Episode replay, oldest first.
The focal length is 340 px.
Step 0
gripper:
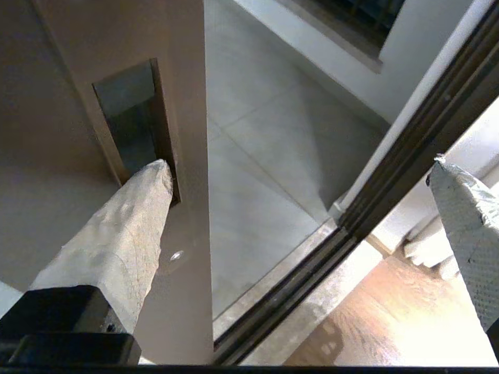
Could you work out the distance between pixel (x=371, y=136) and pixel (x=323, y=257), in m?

0.71 m

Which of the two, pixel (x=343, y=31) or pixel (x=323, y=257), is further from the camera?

pixel (x=343, y=31)

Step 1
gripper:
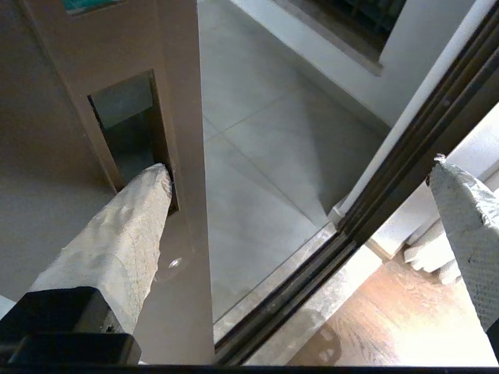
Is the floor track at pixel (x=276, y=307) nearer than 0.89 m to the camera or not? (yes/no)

no

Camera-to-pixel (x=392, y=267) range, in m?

1.21 m

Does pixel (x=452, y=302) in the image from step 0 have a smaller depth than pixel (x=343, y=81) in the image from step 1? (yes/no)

yes

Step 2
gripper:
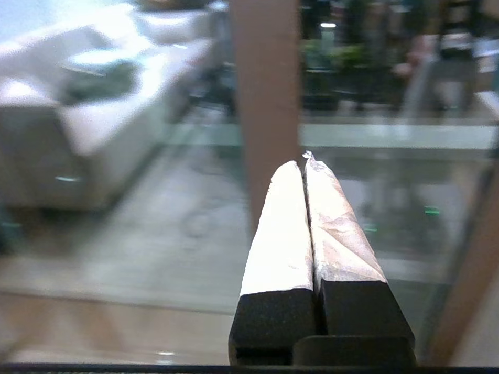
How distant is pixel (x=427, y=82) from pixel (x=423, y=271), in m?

0.40 m

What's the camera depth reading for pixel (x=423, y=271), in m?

0.67 m

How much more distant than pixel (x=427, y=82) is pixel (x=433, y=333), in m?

0.32 m

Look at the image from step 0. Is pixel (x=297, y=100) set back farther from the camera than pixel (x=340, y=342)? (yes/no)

yes

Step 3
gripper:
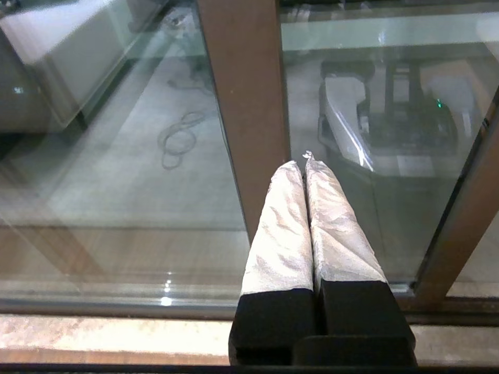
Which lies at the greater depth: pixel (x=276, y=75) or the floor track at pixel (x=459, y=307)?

the floor track at pixel (x=459, y=307)

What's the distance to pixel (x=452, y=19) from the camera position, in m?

0.39 m

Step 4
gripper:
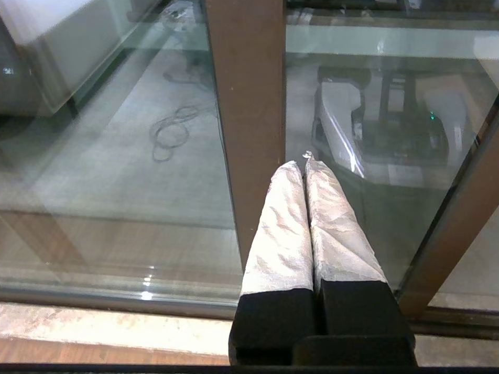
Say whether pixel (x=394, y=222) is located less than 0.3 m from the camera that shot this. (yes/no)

no

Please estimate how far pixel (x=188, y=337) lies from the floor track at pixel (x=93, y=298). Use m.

0.29 m

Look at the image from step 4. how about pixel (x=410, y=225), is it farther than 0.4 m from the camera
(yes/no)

yes

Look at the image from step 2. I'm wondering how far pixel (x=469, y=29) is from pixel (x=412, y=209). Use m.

0.29 m

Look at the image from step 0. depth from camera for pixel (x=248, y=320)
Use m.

1.13 m

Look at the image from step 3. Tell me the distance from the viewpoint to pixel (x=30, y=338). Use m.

0.99 m

